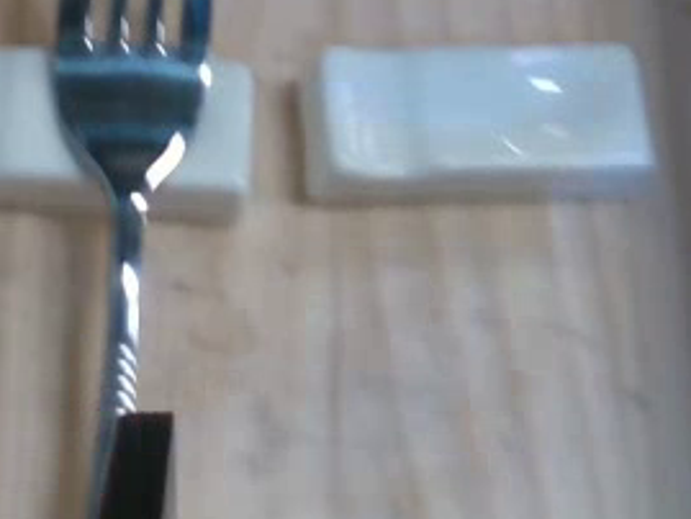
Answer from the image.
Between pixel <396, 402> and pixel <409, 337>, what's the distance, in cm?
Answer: Around 1.5 cm.
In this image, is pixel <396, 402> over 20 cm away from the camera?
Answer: Yes.
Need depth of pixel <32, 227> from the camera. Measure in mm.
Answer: Around 332 mm.
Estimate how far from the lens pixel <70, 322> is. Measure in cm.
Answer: Around 32.7 cm.
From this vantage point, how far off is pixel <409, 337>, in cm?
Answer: Around 34.2 cm.
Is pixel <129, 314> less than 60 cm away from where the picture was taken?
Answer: Yes.
